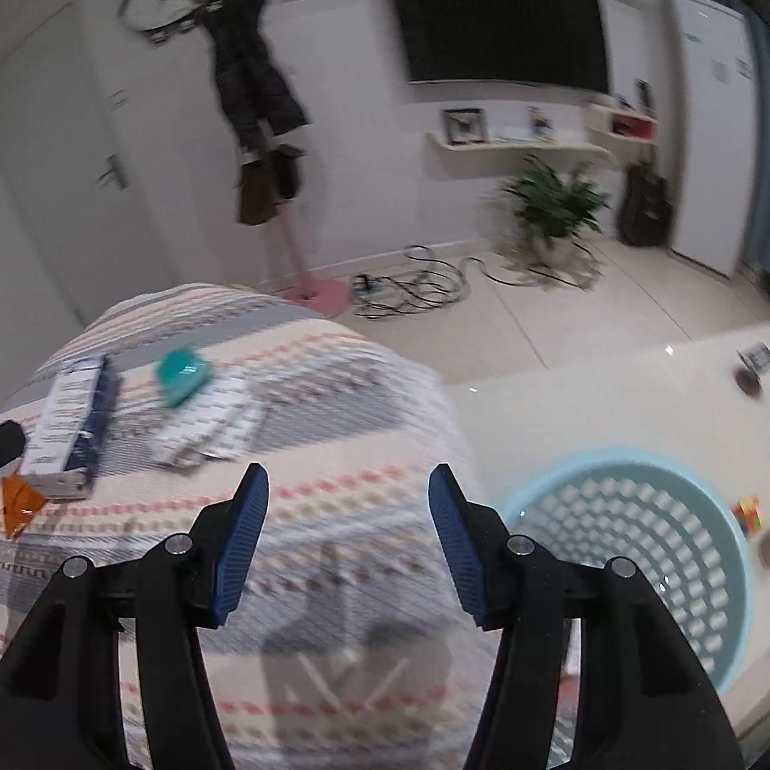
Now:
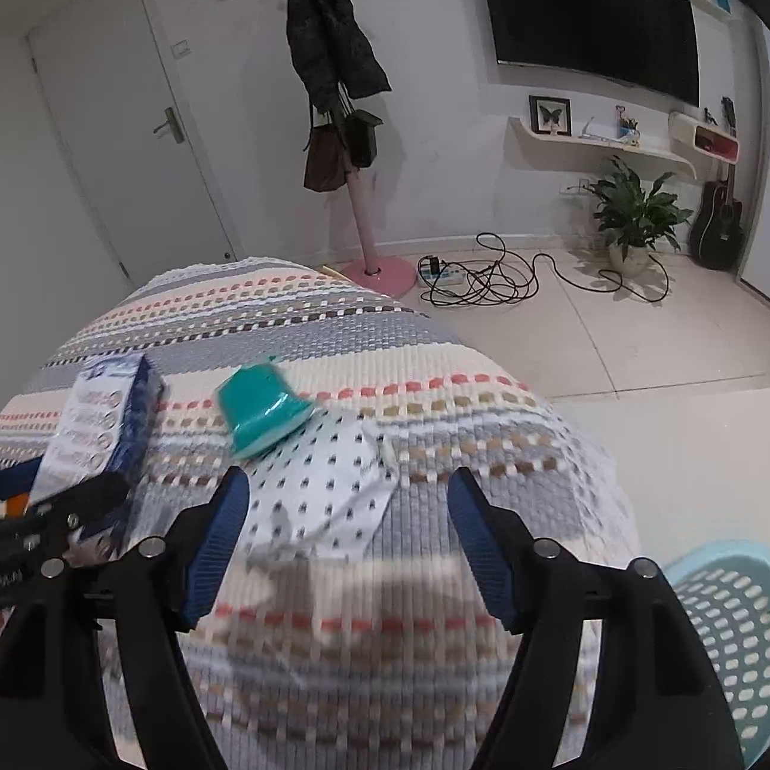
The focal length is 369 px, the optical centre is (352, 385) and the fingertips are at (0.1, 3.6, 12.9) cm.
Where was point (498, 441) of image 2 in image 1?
[337, 372]
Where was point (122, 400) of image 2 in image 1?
[90, 384]
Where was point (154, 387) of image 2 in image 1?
[112, 377]
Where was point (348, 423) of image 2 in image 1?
[232, 371]
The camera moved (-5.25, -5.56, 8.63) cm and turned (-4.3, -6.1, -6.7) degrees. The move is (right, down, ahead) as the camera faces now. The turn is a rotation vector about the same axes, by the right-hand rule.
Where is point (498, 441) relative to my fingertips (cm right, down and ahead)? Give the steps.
Match in image 1: (337, 372)
Lens distortion: too large to triangulate
Depth ≈ 17.2 cm
Right of the camera ≈ 7.3 cm
Down from the camera ≈ 2.8 cm
Offset = (right, down, depth) − fingertips = (7.3, 2.8, 17.2) − (0.1, 3.6, 12.9) = (7.2, -0.8, 4.3) cm
Is that point where the fingertips would close? no
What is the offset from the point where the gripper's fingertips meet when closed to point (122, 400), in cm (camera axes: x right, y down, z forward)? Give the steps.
Match in image 1: (90, 384)
Lens distortion: too large to triangulate
Depth ≈ 19.4 cm
Right of the camera ≈ -14.1 cm
Down from the camera ≈ 0.9 cm
Offset = (right, down, depth) − fingertips = (-14.1, 0.9, 19.4) − (0.1, 3.6, 12.9) = (-14.2, -2.7, 6.5) cm
Is that point where the fingertips would close? no
